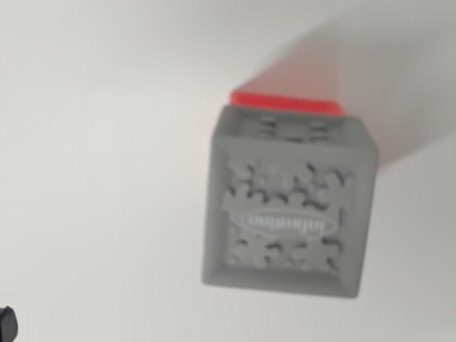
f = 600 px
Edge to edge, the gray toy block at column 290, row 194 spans two inches.
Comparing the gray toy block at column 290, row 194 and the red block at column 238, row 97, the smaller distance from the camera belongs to the gray toy block.
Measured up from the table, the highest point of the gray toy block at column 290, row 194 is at four inches.
